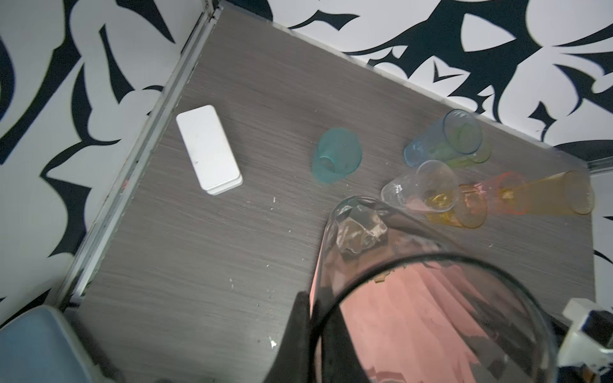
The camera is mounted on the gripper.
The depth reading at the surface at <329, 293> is 7.9 centimetres.
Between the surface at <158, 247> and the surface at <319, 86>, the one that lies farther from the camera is the surface at <319, 86>.
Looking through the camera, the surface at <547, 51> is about 44.0 centimetres away.
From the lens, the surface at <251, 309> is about 39.4 centimetres away.
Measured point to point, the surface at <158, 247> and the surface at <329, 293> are 42.4 centimetres apart.
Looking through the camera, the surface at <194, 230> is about 40.1 centimetres away.
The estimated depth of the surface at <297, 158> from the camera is 46.7 centimetres.
